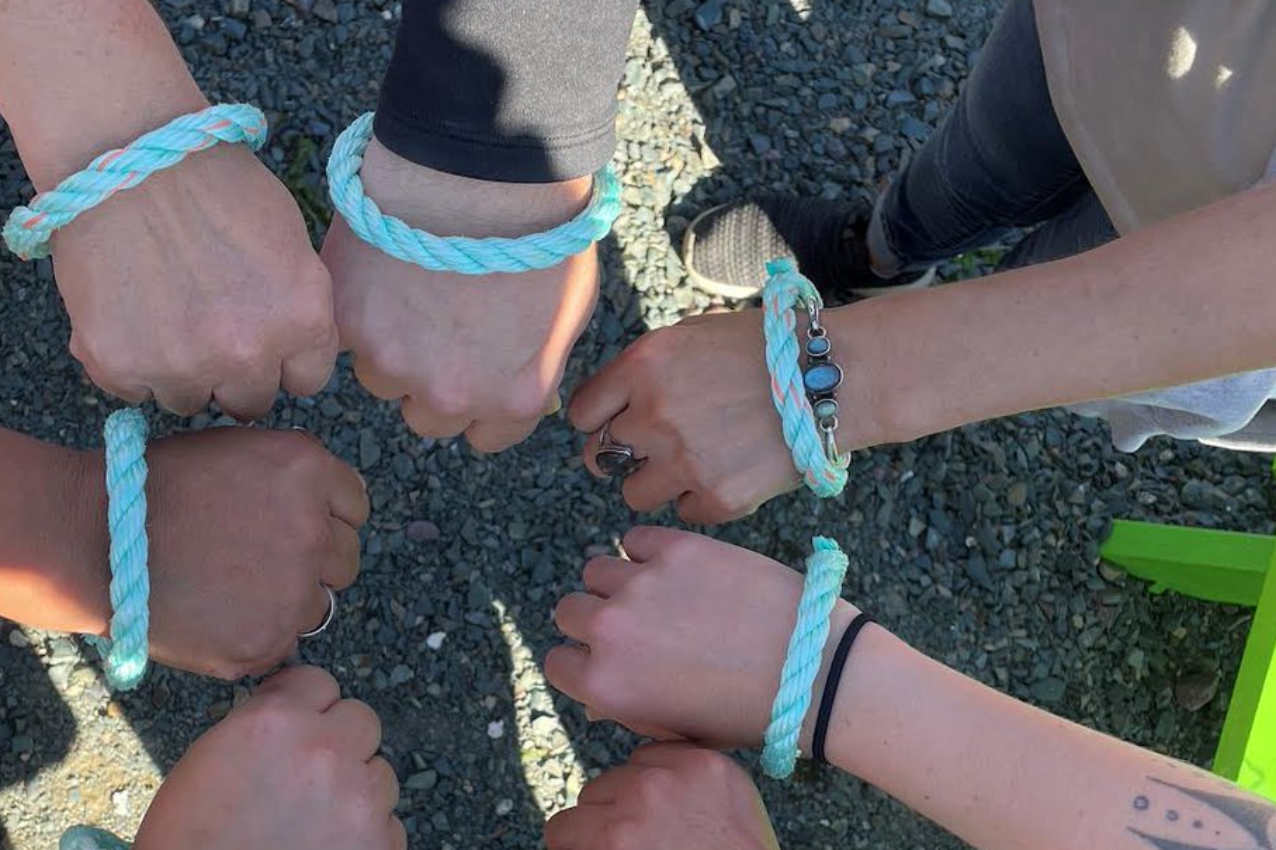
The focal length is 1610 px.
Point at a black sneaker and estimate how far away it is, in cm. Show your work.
Location: (782, 233)
Endpoints: (683, 240), (932, 269)
Apparent span = sqrt((932 - 683)^2 + (269 - 240)^2) = 251 px
Real span: about 21.0 cm
Depth = focal length * real span / apparent span = 1610 * 21.0 / 251 = 134.7 cm
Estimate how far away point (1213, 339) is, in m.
0.830
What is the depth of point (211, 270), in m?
0.854
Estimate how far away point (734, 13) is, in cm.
140.5
